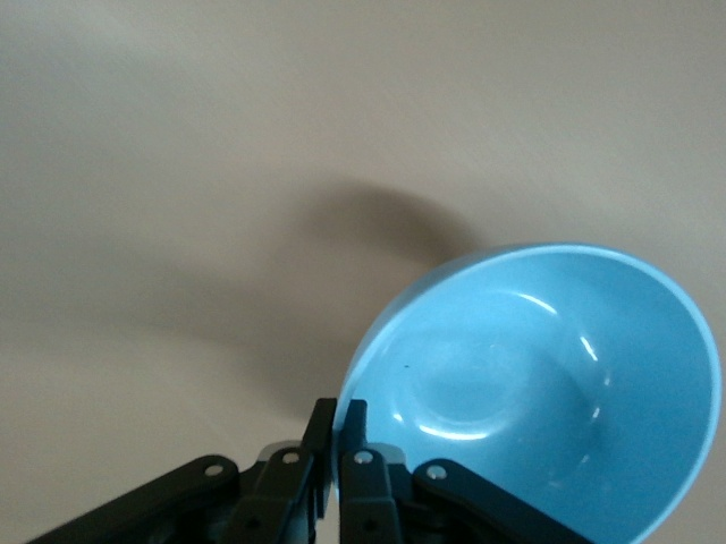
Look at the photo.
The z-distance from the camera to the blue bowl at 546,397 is 19.0 cm.
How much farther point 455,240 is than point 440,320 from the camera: 3.7 cm.
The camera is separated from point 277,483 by 10.7 cm.
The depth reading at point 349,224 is 21.1 cm.
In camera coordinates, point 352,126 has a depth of 19.8 cm.
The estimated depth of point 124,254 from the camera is 20.6 cm.
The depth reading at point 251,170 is 20.0 cm.
